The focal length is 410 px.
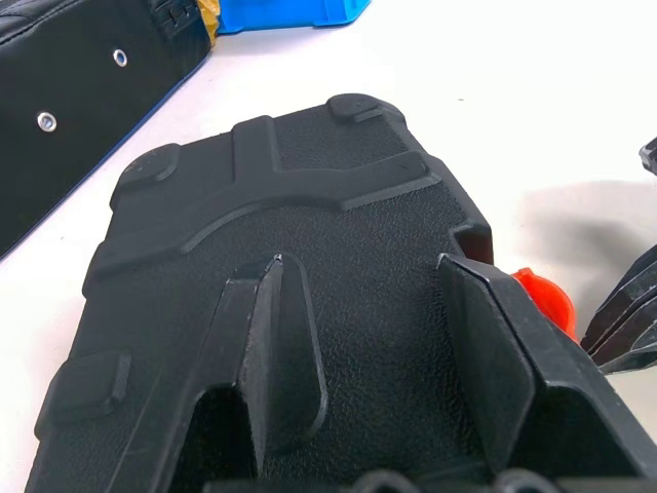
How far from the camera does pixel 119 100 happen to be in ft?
1.076

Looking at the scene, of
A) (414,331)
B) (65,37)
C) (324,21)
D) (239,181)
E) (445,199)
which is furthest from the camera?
(324,21)

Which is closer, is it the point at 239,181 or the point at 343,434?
the point at 343,434

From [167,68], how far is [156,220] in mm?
302

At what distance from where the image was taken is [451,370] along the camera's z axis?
8.2 cm

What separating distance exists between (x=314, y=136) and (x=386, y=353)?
0.088m

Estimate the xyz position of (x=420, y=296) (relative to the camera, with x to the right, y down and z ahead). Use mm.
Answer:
(21, 11, 94)

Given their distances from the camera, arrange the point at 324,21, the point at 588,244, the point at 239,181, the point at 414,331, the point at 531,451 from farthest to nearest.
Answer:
the point at 324,21 → the point at 588,244 → the point at 239,181 → the point at 414,331 → the point at 531,451

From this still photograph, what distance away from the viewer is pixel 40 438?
91 millimetres

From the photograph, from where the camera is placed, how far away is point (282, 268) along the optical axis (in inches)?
4.08

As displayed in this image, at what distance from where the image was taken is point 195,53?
0.407 metres

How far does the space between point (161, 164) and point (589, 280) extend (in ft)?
0.553

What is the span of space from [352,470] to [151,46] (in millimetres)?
388

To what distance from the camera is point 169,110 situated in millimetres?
332

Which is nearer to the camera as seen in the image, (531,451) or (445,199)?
(531,451)

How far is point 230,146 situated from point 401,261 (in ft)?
0.295

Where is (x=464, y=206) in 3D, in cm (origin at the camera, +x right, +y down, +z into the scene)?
(3.6, -1.1, 10.8)

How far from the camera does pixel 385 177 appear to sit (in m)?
0.118

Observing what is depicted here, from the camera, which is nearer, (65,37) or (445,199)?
(445,199)

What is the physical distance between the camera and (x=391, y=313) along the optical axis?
0.093 meters

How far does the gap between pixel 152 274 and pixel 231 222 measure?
1.07 inches

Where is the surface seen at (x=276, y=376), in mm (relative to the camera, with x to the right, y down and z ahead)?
(-11, 28, 87)

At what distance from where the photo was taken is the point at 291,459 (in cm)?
7.7
